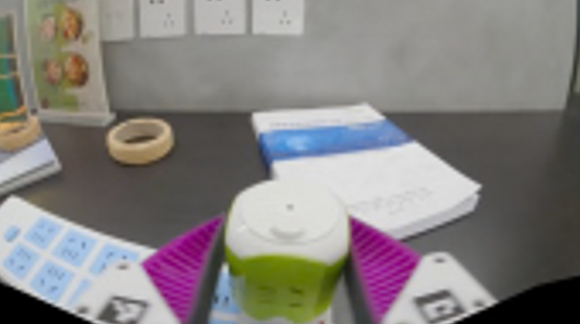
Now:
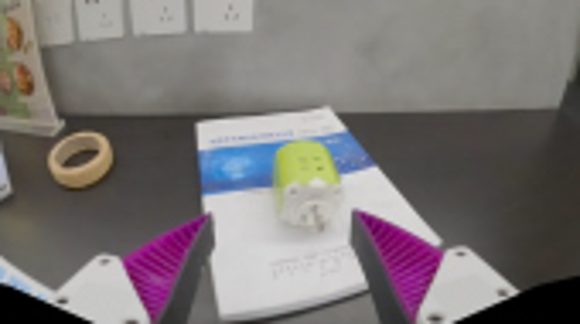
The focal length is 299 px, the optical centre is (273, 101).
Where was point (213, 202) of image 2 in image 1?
[283, 167]
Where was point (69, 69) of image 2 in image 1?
[125, 65]
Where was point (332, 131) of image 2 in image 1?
[373, 119]
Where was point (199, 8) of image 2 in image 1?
[257, 13]
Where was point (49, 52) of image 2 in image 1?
[107, 47]
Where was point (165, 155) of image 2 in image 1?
[225, 139]
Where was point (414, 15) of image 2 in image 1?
[434, 23]
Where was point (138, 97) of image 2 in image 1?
[192, 93]
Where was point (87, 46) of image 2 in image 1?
[146, 42]
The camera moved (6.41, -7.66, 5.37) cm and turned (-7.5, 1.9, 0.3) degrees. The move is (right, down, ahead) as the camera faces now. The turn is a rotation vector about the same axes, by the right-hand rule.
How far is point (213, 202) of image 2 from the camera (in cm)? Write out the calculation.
In image 1: (283, 167)
Lens distortion: too large to triangulate
Depth ≈ 29.9 cm
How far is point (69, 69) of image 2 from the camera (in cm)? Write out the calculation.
In image 1: (125, 65)
Lens distortion: too large to triangulate
Depth ≈ 43.9 cm
